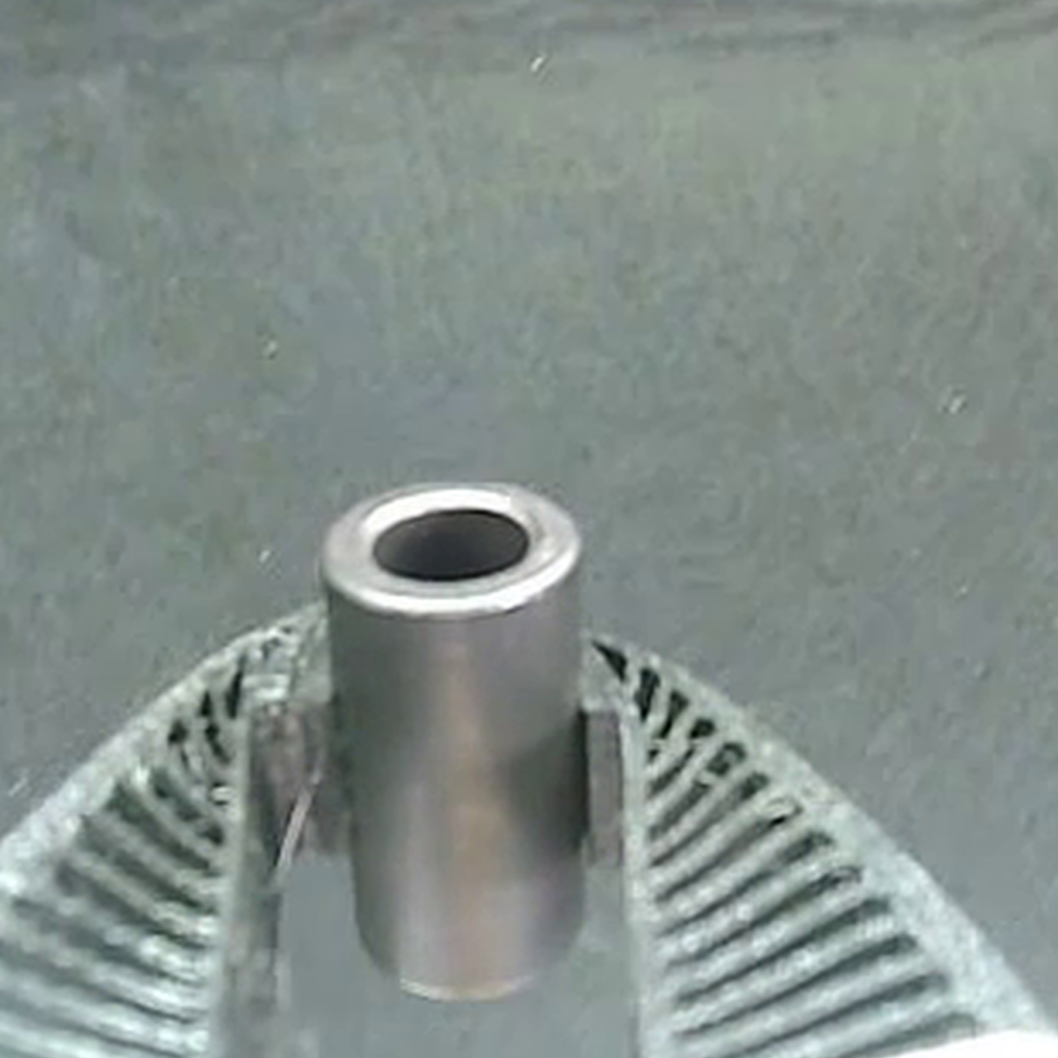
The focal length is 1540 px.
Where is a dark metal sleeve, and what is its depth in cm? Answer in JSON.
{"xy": [453, 754], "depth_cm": 11.3}
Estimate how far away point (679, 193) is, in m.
0.28
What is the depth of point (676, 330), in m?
0.27
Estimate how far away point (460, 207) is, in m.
0.26
